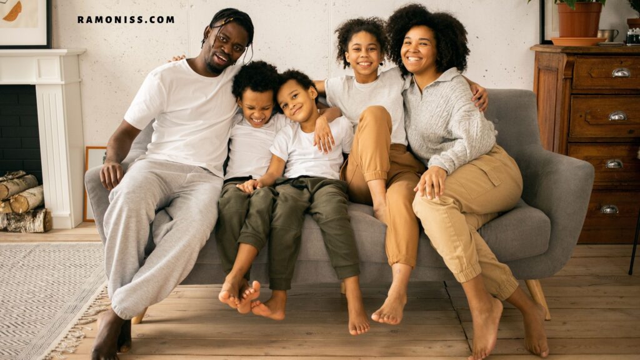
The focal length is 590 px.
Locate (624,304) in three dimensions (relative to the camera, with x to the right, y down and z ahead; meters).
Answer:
(1.20, 0.49, 2.34)

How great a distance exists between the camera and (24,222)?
3287 millimetres

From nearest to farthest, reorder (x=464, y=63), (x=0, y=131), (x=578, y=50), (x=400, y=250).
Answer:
(x=400, y=250) → (x=464, y=63) → (x=578, y=50) → (x=0, y=131)

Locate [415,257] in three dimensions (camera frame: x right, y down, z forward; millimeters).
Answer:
(313, 253, 1943)

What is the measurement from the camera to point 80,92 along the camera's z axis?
3.50m

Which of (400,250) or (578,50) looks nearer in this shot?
(400,250)

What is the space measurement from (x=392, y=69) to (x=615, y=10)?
162 cm

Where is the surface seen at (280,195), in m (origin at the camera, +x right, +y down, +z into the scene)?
(-0.14, 0.06, 2.10)

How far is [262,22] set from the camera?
11.0ft

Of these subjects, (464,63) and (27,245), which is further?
(27,245)

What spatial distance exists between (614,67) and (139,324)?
2.49 meters

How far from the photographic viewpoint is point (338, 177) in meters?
2.33

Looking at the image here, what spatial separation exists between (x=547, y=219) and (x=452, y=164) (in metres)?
0.38

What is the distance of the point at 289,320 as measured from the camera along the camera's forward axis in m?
2.21

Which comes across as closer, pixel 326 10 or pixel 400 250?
pixel 400 250

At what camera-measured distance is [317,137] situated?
2277mm

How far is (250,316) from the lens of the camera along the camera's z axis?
2256 millimetres

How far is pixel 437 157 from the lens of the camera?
6.79ft

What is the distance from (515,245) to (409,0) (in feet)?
5.96

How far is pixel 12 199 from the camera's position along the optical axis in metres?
3.31

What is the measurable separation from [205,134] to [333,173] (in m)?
0.53

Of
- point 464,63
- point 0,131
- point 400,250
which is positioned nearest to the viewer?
point 400,250

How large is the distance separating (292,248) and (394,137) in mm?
671
